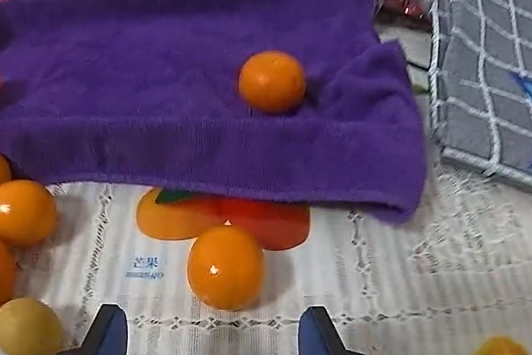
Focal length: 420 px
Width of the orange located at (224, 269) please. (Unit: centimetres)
approximately 3.0cm
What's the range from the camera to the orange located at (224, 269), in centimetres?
approximately 15.7cm
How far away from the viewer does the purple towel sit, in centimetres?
approximately 27.8cm
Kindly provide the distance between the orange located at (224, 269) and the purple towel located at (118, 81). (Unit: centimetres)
approximately 17.8cm
